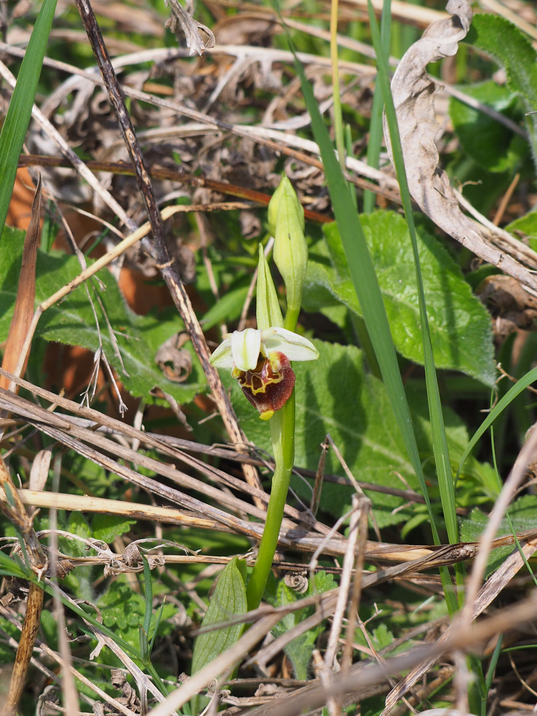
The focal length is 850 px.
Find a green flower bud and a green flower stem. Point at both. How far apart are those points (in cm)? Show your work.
Green flower bud: pixel (288, 245), depth: about 18.1 cm
Green flower stem: pixel (276, 500), depth: about 17.5 cm
Difference across the image: about 5.3 cm
Depth difference = 18.1 - 17.5 = 0.6 cm
Distance = sqrt(difference across the image^2 + depth difference^2) = sqrt(5.3^2 + 0.6^2) = 5.3 cm
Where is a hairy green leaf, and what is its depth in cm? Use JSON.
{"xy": [402, 294], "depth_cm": 22.7}
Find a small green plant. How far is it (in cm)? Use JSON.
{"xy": [272, 363], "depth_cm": 17.3}
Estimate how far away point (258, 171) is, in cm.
26.0
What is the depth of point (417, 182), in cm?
21.5
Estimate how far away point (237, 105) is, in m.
0.283
